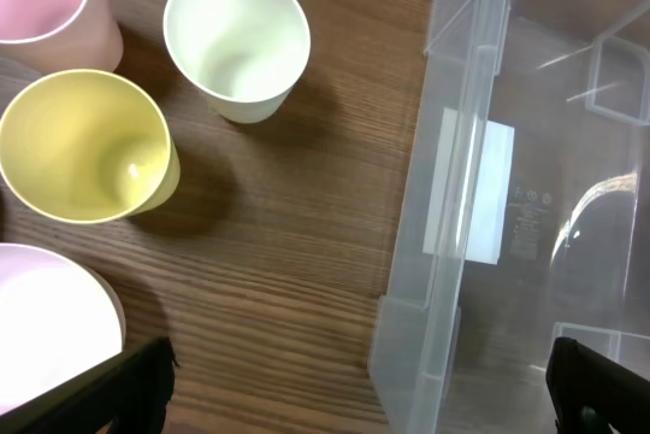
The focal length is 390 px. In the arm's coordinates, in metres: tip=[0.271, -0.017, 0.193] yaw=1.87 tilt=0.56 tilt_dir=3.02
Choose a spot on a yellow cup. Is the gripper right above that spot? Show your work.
Yellow cup: at (86, 148)
Spot straight below the gripper: (294, 276)
Error right in the image ≈ -0.134 m
Error up in the image ≈ 0.084 m
Image right, in the arm's axes = (cos(yaw), sin(yaw)) = (cos(1.87), sin(1.87)) = (-0.295, 0.956)
Image up, in the arm's axes = (-sin(yaw), cos(yaw)) = (-0.956, -0.295)
Move = error right × image right + error up × image up = -0.134 × (-0.295, 0.956) + 0.084 × (-0.956, -0.295) = (-0.041, -0.153) m
New position = tip + move = (0.271, -0.017) + (-0.041, -0.153) = (0.230, -0.170) m
Length of the move = √((-0.041)² + (-0.153)²) = 0.158 m
Lined up (within 0.02 m)? 0.158 ≥ 0.02, so no
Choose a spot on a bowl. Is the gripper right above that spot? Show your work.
Bowl: at (51, 314)
Spot straight below the gripper: (294, 276)
Error right in the image ≈ -0.158 m
Error up in the image ≈ -0.021 m
Image right, in the arm's axes = (cos(yaw), sin(yaw)) = (cos(1.87), sin(1.87)) = (-0.295, 0.956)
Image up, in the arm's axes = (-sin(yaw), cos(yaw)) = (-0.956, -0.295)
Move = error right × image right + error up × image up = -0.158 × (-0.295, 0.956) + (-0.021) × (-0.956, -0.295) = (0.067, -0.145) m
New position = tip + move = (0.271, -0.017) + (0.067, -0.145) = (0.338, -0.162) m
Length of the move = √(0.067² + (-0.145)²) = 0.160 m
Lined up (within 0.02 m)? 0.160 ≥ 0.02, so no
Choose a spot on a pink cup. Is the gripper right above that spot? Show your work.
Pink cup: at (58, 35)
Spot straight below the gripper: (294, 276)
Error right in the image ≈ -0.124 m
Error up in the image ≈ 0.128 m
Image right, in the arm's axes = (cos(yaw), sin(yaw)) = (cos(1.87), sin(1.87)) = (-0.295, 0.956)
Image up, in the arm's axes = (-sin(yaw), cos(yaw)) = (-0.956, -0.295)
Move = error right × image right + error up × image up = -0.124 × (-0.295, 0.956) + 0.128 × (-0.956, -0.295) = (-0.086, -0.156) m
New position = tip + move = (0.271, -0.017) + (-0.086, -0.156) = (0.185, -0.173) m
Length of the move = √((-0.086)² + (-0.156)²) = 0.178 m
Lined up (within 0.02 m)? 0.178 ≥ 0.02, so no
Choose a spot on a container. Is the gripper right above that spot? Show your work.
Container: at (580, 148)
Spot straight below the gripper: (294, 276)
Error right in the image ≈ 0.265 m
Error up in the image ≈ 0.115 m
Image right, in the arm's axes = (cos(yaw), sin(yaw)) = (cos(1.87), sin(1.87)) = (-0.295, 0.956)
Image up, in the arm's axes = (-sin(yaw), cos(yaw)) = (-0.956, -0.295)
Move = error right × image right + error up × image up = 0.265 × (-0.295, 0.956) + 0.115 × (-0.956, -0.295) = (-0.188, 0.219) m
New position = tip + move = (0.271, -0.017) + (-0.188, 0.219) = (0.083, 0.202) m
Length of the move = √((-0.188)² + 0.219²) = 0.289 m
Lined up (within 0.02 m)? 0.289 ≥ 0.02, so no
